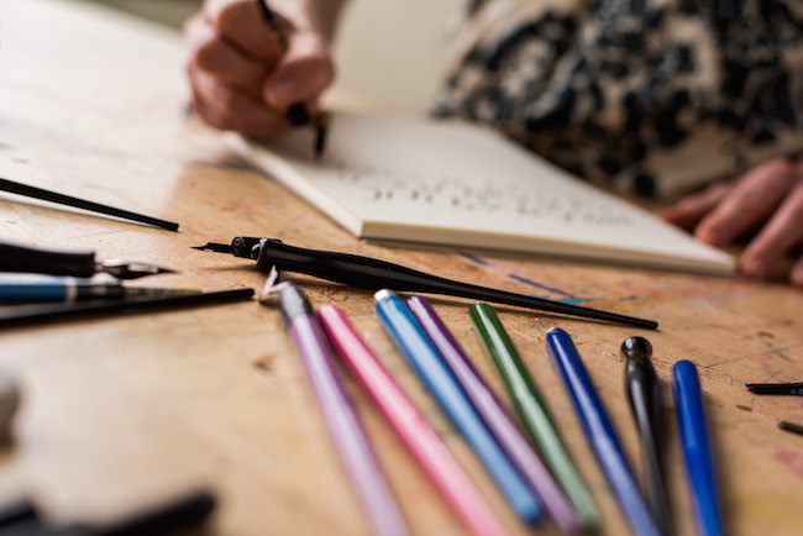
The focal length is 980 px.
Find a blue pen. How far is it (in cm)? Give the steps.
Pixel: (455, 400)
Endpoints: (378, 292), (536, 519)
Span in pixels = √((536 − 378)² + (519 − 292)²) = 277 px
Actual span ≈ 7.5 cm
Distance = focal length × actual span / span in pixels = 980 × 7.5 / 277 = 26.5 cm
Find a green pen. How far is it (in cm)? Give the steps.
Pixel: (531, 409)
Endpoints: (477, 305), (593, 527)
Span in pixels = √((593 − 477)² + (527 − 305)²) = 250 px
Actual span ≈ 6.9 cm
Distance = focal length × actual span / span in pixels = 980 × 6.9 / 250 = 27.0 cm
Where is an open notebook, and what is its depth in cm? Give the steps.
Pixel: (467, 195)
Endpoints: (226, 140), (734, 262)
Span in pixels = √((734 − 226)² + (262 − 140)²) = 522 px
Actual span ≈ 25.7 cm
Distance = focal length × actual span / span in pixels = 980 × 25.7 / 522 = 48.2 cm
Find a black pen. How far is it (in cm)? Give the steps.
Pixel: (392, 277)
Endpoints: (195, 247), (655, 325)
Span in pixels = √((655 − 195)² + (325 − 247)²) = 467 px
Actual span ≈ 16.0 cm
Distance = focal length × actual span / span in pixels = 980 × 16.0 / 467 = 33.6 cm
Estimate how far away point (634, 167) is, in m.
0.686
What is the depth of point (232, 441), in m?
0.244
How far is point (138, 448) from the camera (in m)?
0.236
